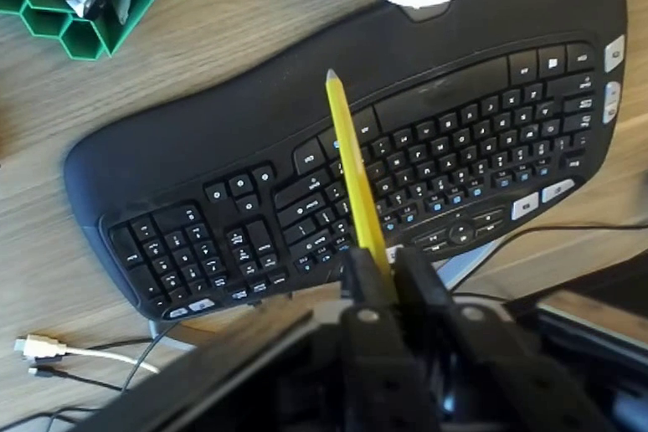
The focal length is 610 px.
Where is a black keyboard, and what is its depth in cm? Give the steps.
Location: (205, 184)
Edges: (92, 246), (623, 55)
Apparent size = √((623 − 92)² + (246 − 55)²) = 564 px
Physical size ≈ 46.1 cm
Distance from the camera = focal length × physical size / apparent size = 610 × 46.1 / 564 = 49.9 cm
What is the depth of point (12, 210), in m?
0.504
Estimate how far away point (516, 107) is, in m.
0.502
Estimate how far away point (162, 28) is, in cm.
43.3
